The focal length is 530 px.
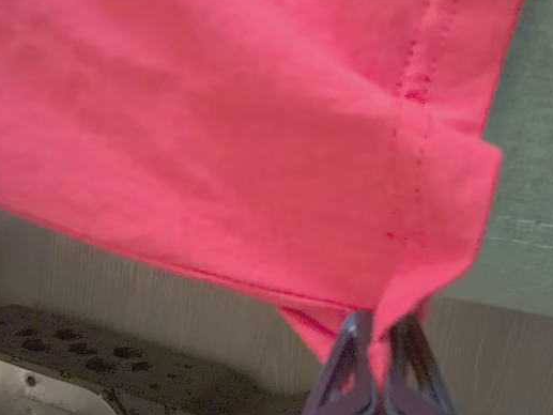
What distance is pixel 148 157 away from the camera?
170 millimetres

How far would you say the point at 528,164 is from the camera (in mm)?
133

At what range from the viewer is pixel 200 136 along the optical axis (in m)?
0.163

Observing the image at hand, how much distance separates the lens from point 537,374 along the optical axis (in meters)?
0.466

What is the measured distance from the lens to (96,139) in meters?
0.177

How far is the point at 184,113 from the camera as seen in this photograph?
0.541 feet

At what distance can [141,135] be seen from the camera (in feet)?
0.560

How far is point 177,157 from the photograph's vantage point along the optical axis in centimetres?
16.6

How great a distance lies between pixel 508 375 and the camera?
18.74 inches
